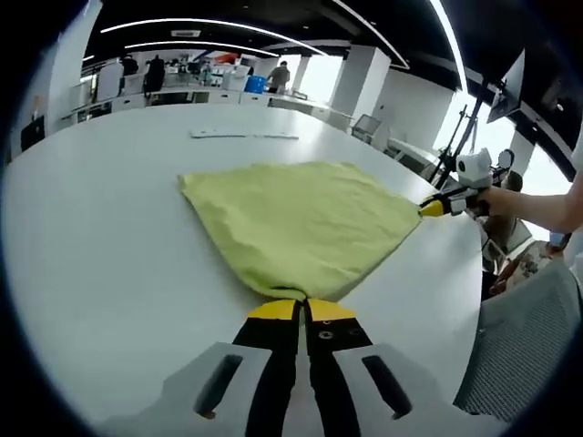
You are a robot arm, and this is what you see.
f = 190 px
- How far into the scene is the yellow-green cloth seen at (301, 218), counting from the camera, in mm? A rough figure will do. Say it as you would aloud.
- Two hundred sixteen millimetres
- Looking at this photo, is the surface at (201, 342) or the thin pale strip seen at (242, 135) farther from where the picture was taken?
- The thin pale strip seen at (242, 135)
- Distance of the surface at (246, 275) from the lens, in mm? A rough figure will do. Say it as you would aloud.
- One hundred twenty-nine millimetres
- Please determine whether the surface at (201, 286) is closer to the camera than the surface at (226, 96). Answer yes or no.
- Yes
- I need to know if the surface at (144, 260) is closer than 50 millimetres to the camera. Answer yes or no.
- No
